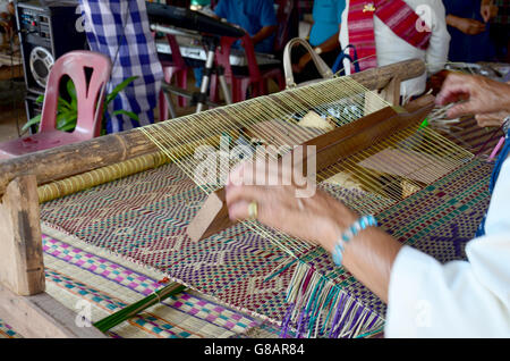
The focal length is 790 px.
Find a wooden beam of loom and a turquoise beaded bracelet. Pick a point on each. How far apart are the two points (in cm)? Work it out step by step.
Wooden beam of loom: pixel (325, 159), depth ~ 143.4 cm
Turquoise beaded bracelet: pixel (350, 235), depth ~ 106.7 cm
Gap in the image plane ~ 11.3 cm
Depth gap = 143.4 - 106.7 = 36.7 cm
Distance = sqrt(gap in the image plane**2 + depth gap**2) = sqrt(11.3**2 + 36.7**2) = 38.4 cm
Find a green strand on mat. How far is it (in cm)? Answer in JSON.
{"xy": [138, 307], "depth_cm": 142.1}
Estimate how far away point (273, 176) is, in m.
1.111
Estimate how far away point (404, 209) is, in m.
1.490
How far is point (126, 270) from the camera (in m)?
1.569
